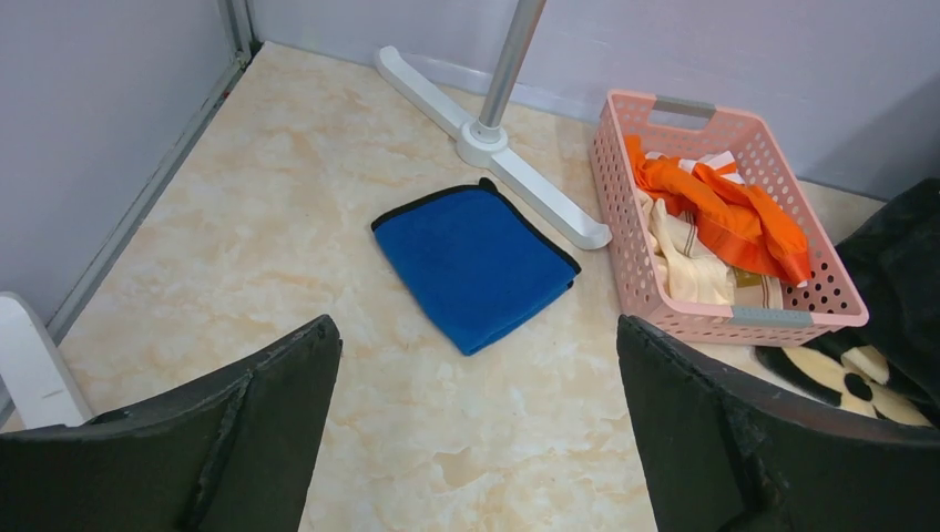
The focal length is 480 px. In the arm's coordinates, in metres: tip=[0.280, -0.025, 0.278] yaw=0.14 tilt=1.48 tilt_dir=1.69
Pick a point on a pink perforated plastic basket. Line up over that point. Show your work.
Pink perforated plastic basket: at (732, 319)
Spot straight below the gripper: (413, 488)
Error right in the image ≈ 0.254 m
Error up in the image ≈ 0.125 m
Image right, in the arm's axes = (cos(yaw), sin(yaw)) = (cos(0.14), sin(0.14)) = (0.990, 0.140)
Image up, in the arm's axes = (-sin(yaw), cos(yaw)) = (-0.140, 0.990)
Move = error right × image right + error up × image up = 0.254 × (0.990, 0.140) + 0.125 × (-0.140, 0.990) = (0.234, 0.159) m
Target = tip + move = (0.280, -0.025) + (0.234, 0.159) = (0.514, 0.134) m
Length of the move = √(0.234² + 0.159²) = 0.283 m
Lined up already (within 0.02 m)? 0.283 ≥ 0.02, so no
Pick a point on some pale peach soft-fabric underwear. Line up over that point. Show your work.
Pale peach soft-fabric underwear: at (678, 253)
Spot straight below the gripper: (413, 488)
Error right in the image ≈ 0.243 m
Error up in the image ≈ 0.214 m
Image right, in the arm's axes = (cos(yaw), sin(yaw)) = (cos(0.14), sin(0.14)) = (0.990, 0.140)
Image up, in the arm's axes = (-sin(yaw), cos(yaw)) = (-0.140, 0.990)
Move = error right × image right + error up × image up = 0.243 × (0.990, 0.140) + 0.214 × (-0.140, 0.990) = (0.211, 0.246) m
Target = tip + move = (0.280, -0.025) + (0.211, 0.246) = (0.491, 0.221) m
Length of the move = √(0.211² + 0.246²) = 0.324 m
Lined up already (within 0.02 m)? 0.324 ≥ 0.02, so no
